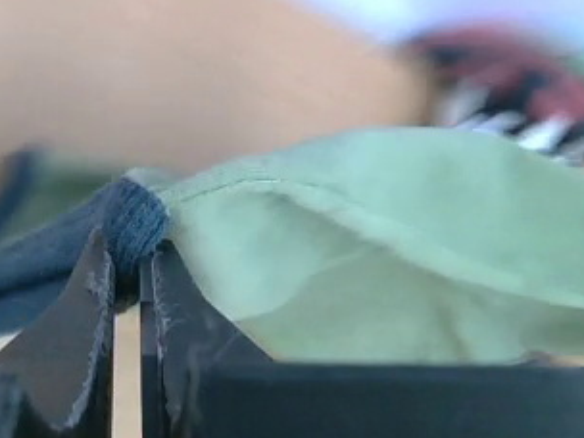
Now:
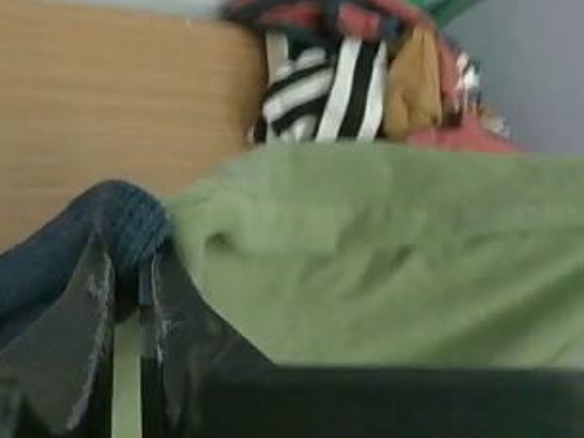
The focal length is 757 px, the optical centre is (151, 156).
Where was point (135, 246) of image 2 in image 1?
on the gripper
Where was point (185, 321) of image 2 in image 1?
on the gripper
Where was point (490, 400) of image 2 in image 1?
on the gripper
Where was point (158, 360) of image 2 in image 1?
on the gripper
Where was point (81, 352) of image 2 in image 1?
on the gripper
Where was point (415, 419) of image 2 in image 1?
on the gripper
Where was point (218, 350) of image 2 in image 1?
on the gripper
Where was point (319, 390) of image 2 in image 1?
on the gripper
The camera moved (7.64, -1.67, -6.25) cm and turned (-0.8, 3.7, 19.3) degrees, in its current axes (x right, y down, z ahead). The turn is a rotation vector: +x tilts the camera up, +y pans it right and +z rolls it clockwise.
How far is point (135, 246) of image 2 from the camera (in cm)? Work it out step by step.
Same point in image 1: it moves with the camera, so can't triangulate
Depth ~ 13.1 cm
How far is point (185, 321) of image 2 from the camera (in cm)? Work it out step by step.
Same point in image 1: it moves with the camera, so can't triangulate
Depth ~ 9.7 cm
